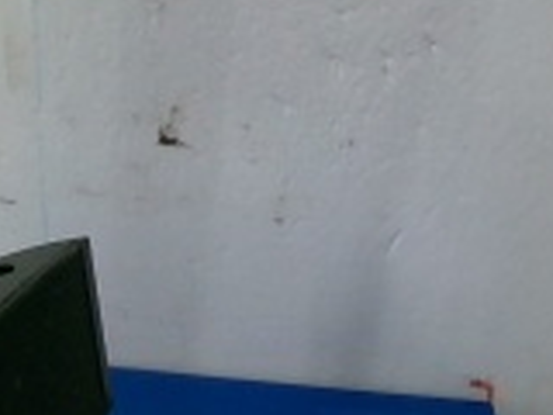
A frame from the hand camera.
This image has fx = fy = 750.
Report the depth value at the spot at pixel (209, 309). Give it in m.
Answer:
Close to 0.260 m.
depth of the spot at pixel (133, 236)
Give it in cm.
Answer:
The camera is 25.6 cm from the spot at pixel (133, 236).
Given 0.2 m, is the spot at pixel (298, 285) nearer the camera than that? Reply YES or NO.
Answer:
NO.
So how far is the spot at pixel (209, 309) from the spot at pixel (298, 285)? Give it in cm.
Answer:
3.2 cm
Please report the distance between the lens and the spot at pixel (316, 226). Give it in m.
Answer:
0.247 m from the camera.
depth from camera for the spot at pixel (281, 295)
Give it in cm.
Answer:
25.5 cm from the camera.
